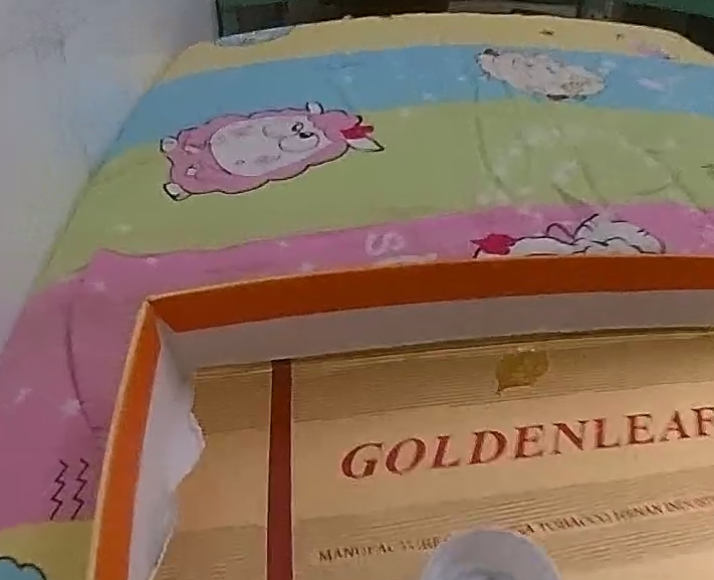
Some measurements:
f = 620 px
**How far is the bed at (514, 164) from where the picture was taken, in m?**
The bed at (514, 164) sits about 0.30 m away.

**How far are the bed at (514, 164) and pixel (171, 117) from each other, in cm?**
Close to 23 cm.

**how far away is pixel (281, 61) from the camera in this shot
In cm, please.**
It's 45 cm away.

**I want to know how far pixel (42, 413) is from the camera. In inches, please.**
8 in.

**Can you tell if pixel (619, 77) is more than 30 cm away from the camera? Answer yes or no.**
yes

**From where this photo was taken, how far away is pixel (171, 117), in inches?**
Approximately 15 in.

